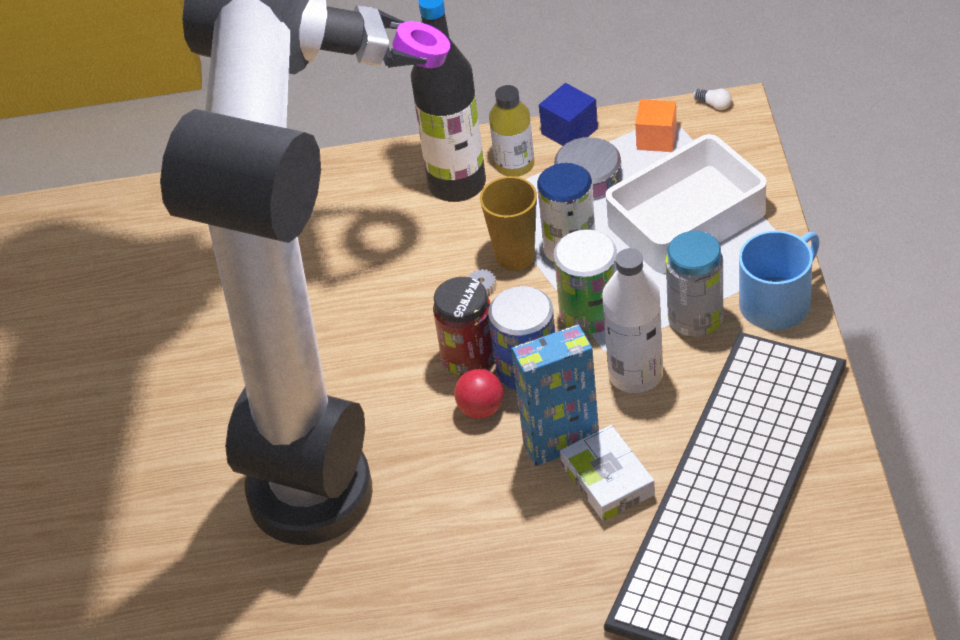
- What's the distance from my viewpoint to pixel (719, 147)? Report lengths in meters. A rough figure will do.
= 2.6
- Estimate how far from the lens pixel (814, 384) is. Report lengths in meters. A rough figure will do.
= 2.3
- Depth estimate for the can near (594, 161), please. Report lengths in meters. A rough figure will do.
= 2.6
- Please tell me the depth of the ball near (478, 393) as seen from the camera. Report lengths in meters. A rough figure will do.
= 2.3
- Distance to the block near (568, 115) exceeds distance to pixel (256, 506) by how much? Report lengths in meters. A rough figure will do.
= 0.3
- From this vantage point, how far off is pixel (279, 383)? Report lengths in meters. A rough figure will do.
= 2.1
- Estimate the distance that separates pixel (719, 147) and the ball near (478, 393). Report lengths in meters. A rough figure will do.
= 0.5
- From where this photo was taken, how far away is pixel (788, 311)? Report lengths in meters. A rough figure will do.
= 2.4
